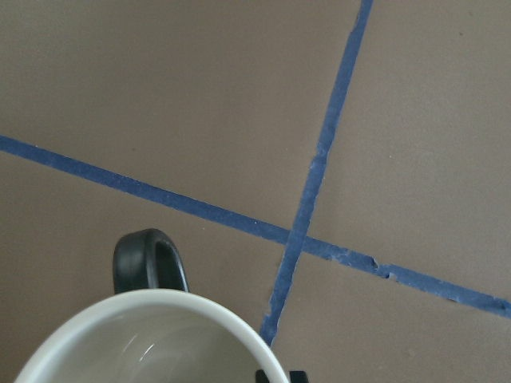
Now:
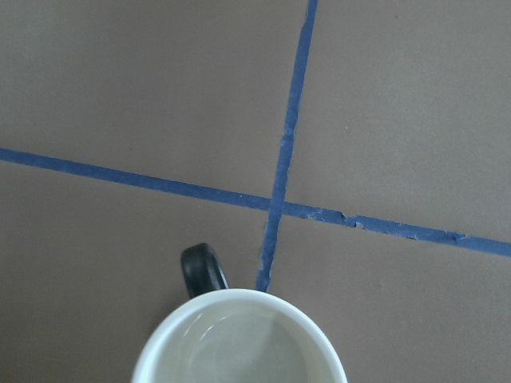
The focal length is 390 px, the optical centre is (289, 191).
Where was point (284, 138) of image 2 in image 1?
[315, 160]
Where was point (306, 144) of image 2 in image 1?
[340, 170]
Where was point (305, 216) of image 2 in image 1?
[329, 257]
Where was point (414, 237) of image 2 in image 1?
[456, 299]
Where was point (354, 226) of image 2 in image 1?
[386, 277]
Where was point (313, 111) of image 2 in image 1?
[353, 132]
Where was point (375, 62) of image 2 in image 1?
[432, 83]
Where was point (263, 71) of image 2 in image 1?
[300, 77]
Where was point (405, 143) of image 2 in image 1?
[457, 184]
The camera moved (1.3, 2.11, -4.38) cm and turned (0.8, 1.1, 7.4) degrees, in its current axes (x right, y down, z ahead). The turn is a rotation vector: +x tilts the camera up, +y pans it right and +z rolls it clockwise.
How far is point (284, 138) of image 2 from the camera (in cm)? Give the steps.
Same point in image 1: (315, 160)
Lens distortion: small
With the camera's turn undone = (315, 160) rotated by (-0.8, -1.1, -7.4) degrees = (304, 163)
Parallax in y = 163 - 138 = 25 px
Pixels from centre = 163 - 191 = -28 px
Depth = (focal length * move down - pixels from centre * move ahead) / parallax = (390 * 2.11 - (-28) * (-4.38)) / 25 = (822.9 - 122.64) / 25 = 700.26 / 25 = 28.0 cm
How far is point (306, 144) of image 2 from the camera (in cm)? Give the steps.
Same point in image 1: (340, 170)
Lens distortion: small
With the camera's turn undone = (340, 170) rotated by (-0.8, -1.1, -7.4) degrees = (330, 170)
Parallax in y = 170 - 144 = 26 px
Pixels from centre = 170 - 191 = -21 px
Depth = (focal length * move down - pixels from centre * move ahead) / parallax = (390 * 2.11 - (-21) * (-4.38)) / 26 = (822.9 - 91.98) / 26 = 730.92 / 26 = 28.1 cm
